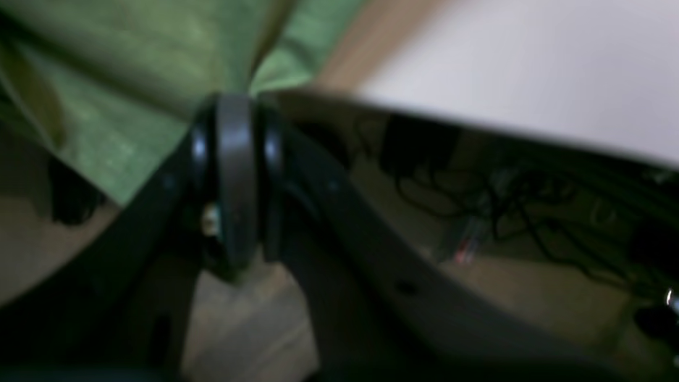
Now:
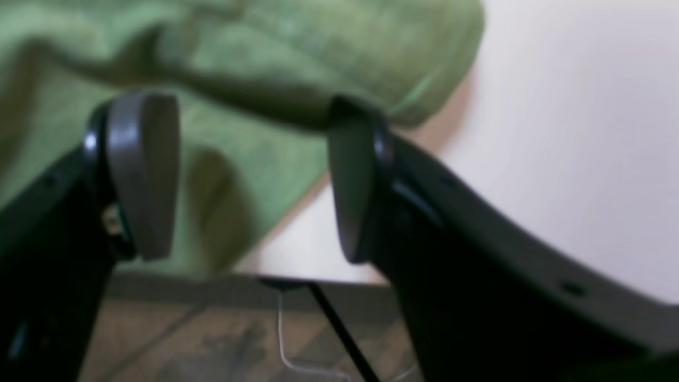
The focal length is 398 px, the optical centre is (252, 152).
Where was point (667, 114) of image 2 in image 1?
out of view
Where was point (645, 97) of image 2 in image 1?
out of view
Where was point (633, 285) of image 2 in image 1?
out of view
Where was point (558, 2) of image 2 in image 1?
out of view
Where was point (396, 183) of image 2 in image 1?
on the gripper
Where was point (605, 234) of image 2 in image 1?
out of view
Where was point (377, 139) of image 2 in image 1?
on the gripper
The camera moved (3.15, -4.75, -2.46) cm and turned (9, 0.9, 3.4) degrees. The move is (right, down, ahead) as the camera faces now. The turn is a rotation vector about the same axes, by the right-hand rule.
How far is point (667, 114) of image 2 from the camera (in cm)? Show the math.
Same point in image 1: out of view, so can't triangulate
Estimated depth ≈ 17.5 cm
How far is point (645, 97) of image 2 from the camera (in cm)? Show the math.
Same point in image 1: out of view, so can't triangulate
Estimated depth ≈ 17.0 cm
